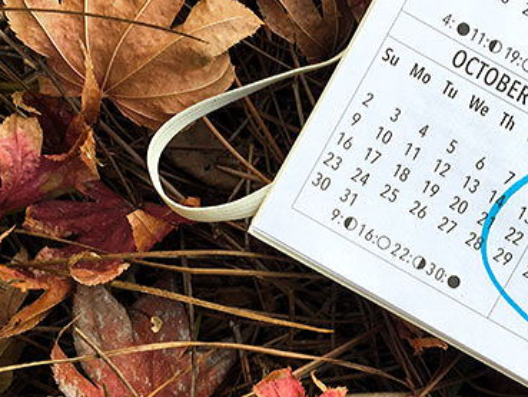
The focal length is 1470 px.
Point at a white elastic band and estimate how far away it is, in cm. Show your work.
Pixel: (193, 116)
Edge pixels: (170, 208), (341, 52)
Span in pixels = sqrt((341 - 170)^2 + (208 - 52)^2) = 231 px
Physical span ≈ 4.8 cm
Distance from the camera = focal length * physical span / span in pixels = 1470 * 4.8 / 231 = 30.5 cm
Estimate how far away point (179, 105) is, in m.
0.311
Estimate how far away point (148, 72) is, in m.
0.309
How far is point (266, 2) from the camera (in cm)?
32.0
